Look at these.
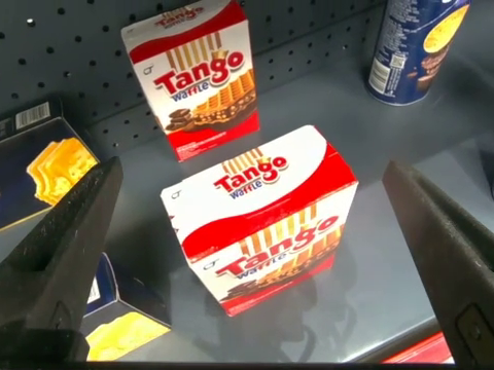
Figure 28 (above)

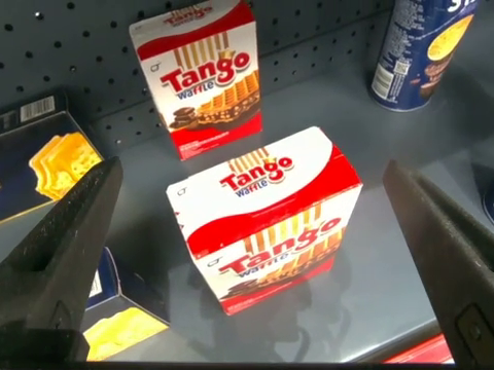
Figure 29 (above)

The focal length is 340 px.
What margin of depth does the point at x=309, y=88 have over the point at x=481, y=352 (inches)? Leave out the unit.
13.3
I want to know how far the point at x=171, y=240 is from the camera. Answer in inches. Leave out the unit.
12.8
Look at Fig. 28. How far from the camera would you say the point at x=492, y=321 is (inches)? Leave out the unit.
3.0
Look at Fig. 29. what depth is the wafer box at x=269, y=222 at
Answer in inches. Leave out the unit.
6.8
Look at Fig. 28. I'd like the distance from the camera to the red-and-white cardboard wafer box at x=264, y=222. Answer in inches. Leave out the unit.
6.8
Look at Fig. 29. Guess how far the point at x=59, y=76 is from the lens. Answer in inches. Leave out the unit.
11.7
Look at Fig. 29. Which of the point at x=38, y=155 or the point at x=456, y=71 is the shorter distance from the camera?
point at x=38, y=155
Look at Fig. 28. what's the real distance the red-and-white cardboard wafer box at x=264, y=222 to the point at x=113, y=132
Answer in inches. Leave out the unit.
10.2
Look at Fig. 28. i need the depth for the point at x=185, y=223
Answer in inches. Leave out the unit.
6.8
